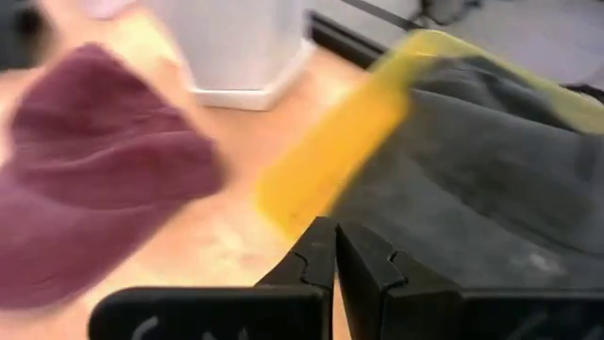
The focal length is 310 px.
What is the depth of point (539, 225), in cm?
18.4
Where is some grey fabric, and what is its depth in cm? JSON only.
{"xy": [477, 189], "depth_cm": 19.8}
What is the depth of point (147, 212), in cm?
22.2
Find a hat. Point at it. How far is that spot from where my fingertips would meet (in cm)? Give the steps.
Where the fingertips would meet: at (333, 226), depth ≈ 10.9 cm
Hat: at (111, 163), depth ≈ 20.3 cm
Forward = object depth - fingertip depth = 20.3 - 10.9 = 9.4 cm
Right of the fingertips ≈ -13.8 cm
Down from the fingertips ≈ -2.5 cm
Total distance = sqrt(forward^2 + right^2 + down^2) = sqrt(9.4^2 + (-13.8)^2 + (-2.5)^2) = 16.9 cm
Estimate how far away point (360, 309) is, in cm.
7.3
